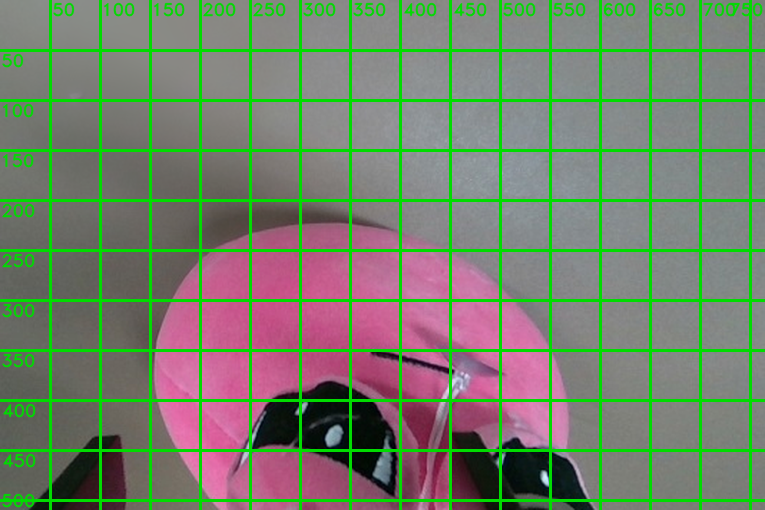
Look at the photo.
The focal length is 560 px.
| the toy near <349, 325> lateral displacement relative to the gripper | right by 2.0 cm |
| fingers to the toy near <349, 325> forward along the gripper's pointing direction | 3.2 cm |
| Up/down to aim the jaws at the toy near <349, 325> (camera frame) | up |
